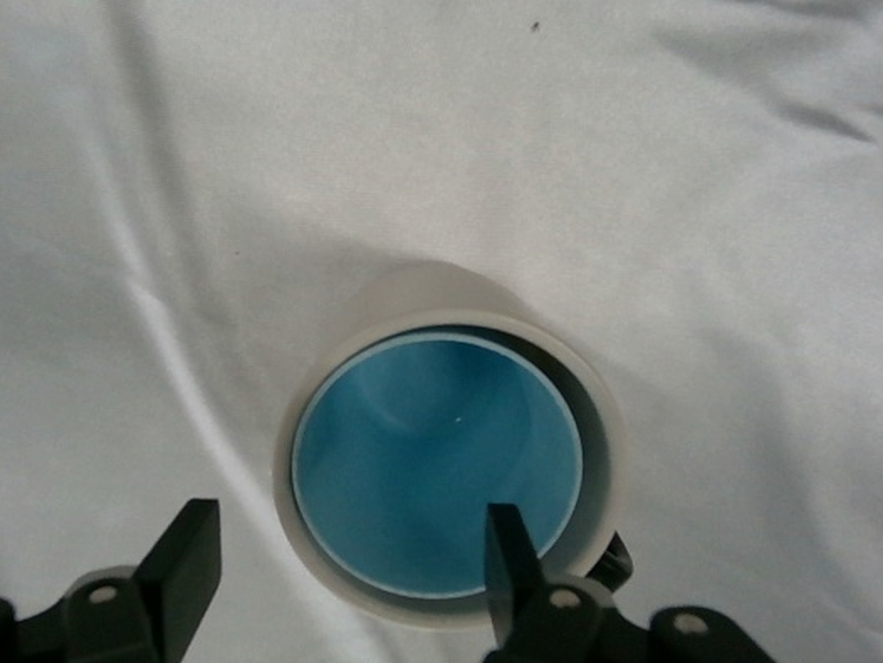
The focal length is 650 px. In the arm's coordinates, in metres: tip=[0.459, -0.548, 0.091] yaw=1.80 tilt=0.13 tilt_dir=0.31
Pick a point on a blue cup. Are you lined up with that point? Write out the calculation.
Blue cup: at (435, 472)
Spot straight below the gripper: (357, 485)
Gap right in the picture ≈ 0.026 m
Gap up in the picture ≈ -0.009 m
Picture right, in the arm's axes = (cos(yaw), sin(yaw)) = (cos(1.80), sin(1.80)) = (-0.227, 0.974)
Picture up, in the arm's axes = (-sin(yaw), cos(yaw)) = (-0.974, -0.227)
Move = gap right · picture right + gap up · picture up = 0.026 · (-0.227, 0.974) + (-0.009) · (-0.974, -0.227) = (0.003, 0.027) m
Target = tip + move = (0.459, -0.548) + (0.003, 0.027) = (0.462, -0.521) m
Length of the move = √(0.003² + 0.027²) = 0.027 m
Lined up (within 0.02 m)? 0.027 ≥ 0.02, so no
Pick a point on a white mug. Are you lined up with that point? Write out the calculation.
White mug: at (442, 314)
Spot straight below the gripper: (357, 485)
Gap right in the picture ≈ 0.025 m
Gap up in the picture ≈ 0.057 m
Picture right, in the arm's axes = (cos(yaw), sin(yaw)) = (cos(1.80), sin(1.80)) = (-0.227, 0.974)
Picture up, in the arm's axes = (-sin(yaw), cos(yaw)) = (-0.974, -0.227)
Move = gap right · picture right + gap up · picture up = 0.025 · (-0.227, 0.974) + 0.057 · (-0.974, -0.227) = (-0.061, 0.011) m
Target = tip + move = (0.459, -0.548) + (-0.061, 0.011) = (0.398, -0.537) m
Length of the move = √((-0.061)² + 0.011²) = 0.062 m
Lined up (within 0.02 m)? 0.062 ≥ 0.02, so no
